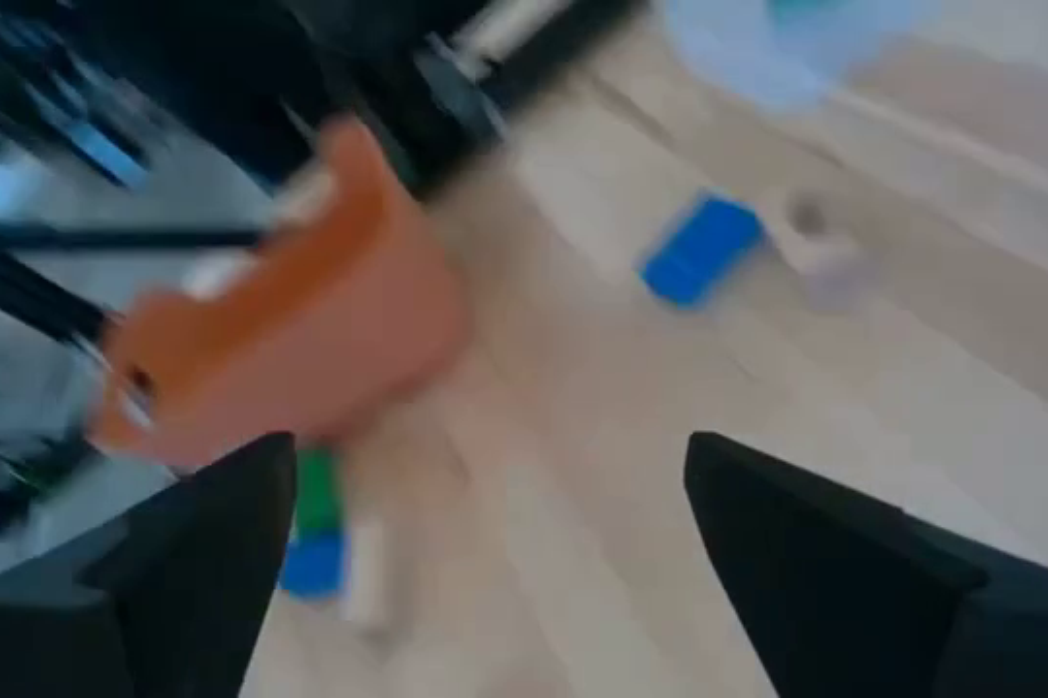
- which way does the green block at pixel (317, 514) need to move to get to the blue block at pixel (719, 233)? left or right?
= right
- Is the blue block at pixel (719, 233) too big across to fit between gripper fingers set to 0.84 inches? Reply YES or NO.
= YES
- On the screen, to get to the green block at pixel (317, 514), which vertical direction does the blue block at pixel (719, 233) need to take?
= down
